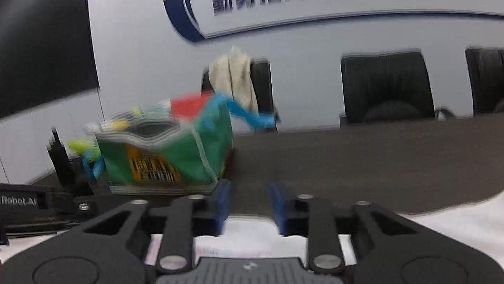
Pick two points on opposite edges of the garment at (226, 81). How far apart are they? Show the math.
Actual span: about 27.2 cm
Edges: (210, 83), (251, 79)
Span in pixels = sqrt((251 - 210)^2 + (83 - 79)^2) = 41 px
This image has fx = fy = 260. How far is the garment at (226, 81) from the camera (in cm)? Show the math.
Depth = focal length * actual span / span in pixels = 260 * 27.2 / 41 = 172.5 cm
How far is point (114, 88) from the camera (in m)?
2.423
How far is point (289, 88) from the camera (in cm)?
232.3
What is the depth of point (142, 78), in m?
2.715
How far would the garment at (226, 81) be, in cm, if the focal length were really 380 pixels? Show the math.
Depth = focal length * actual span / span in pixels = 380 * 27.2 / 41 = 252.1 cm
